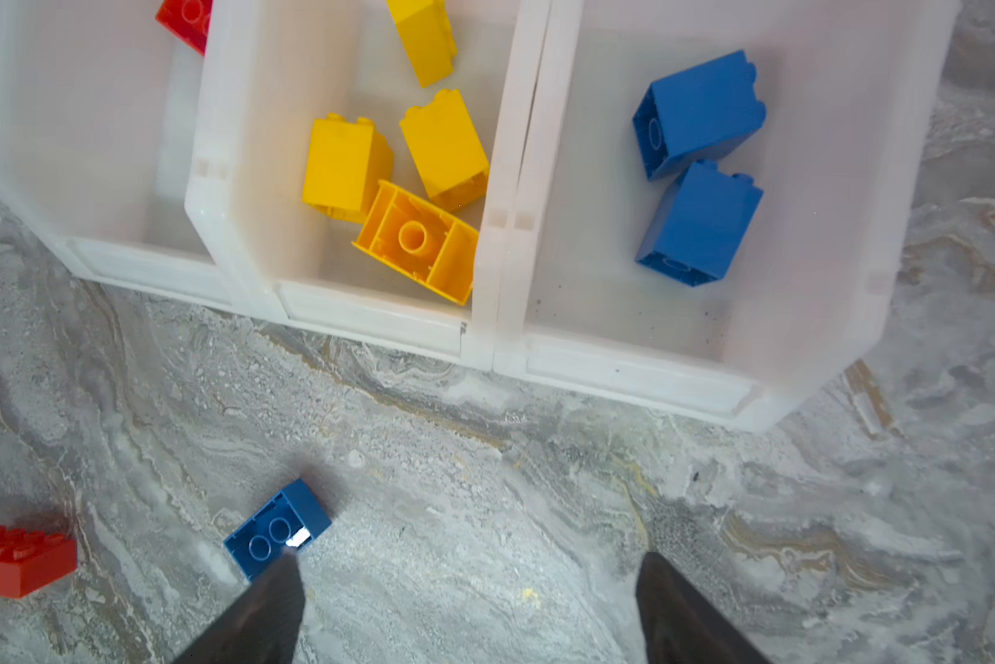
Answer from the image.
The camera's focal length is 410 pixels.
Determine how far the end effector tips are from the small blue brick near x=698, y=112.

19.0 cm

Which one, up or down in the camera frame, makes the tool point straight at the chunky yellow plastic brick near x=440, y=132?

up

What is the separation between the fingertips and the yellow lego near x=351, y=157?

17.9 cm

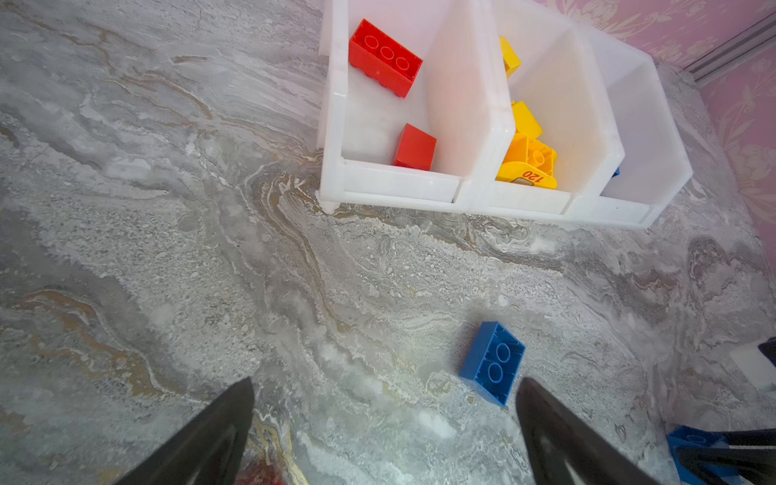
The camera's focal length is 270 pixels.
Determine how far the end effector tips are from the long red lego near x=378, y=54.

25.6 cm

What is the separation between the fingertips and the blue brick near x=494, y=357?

14.8 cm

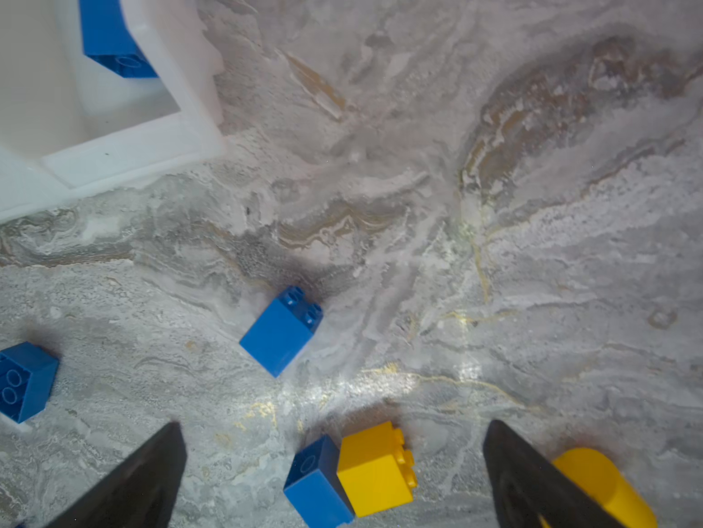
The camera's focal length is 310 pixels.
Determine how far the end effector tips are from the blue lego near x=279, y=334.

9.5 cm

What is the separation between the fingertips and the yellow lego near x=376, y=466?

11.7 cm

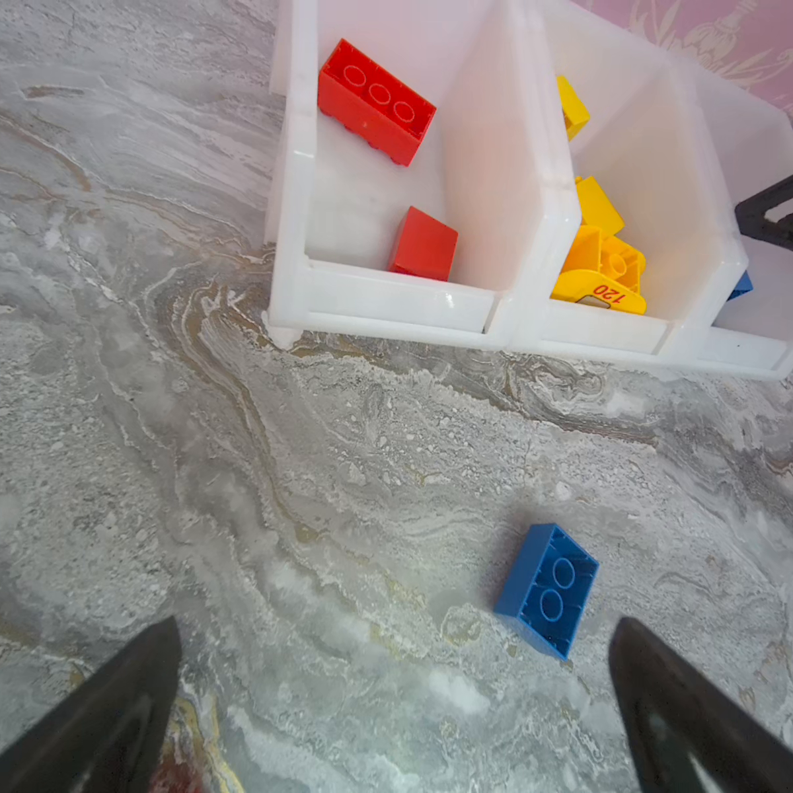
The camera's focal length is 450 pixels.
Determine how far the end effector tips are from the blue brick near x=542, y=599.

14.1 cm

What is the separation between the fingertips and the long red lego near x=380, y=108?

25.5 cm

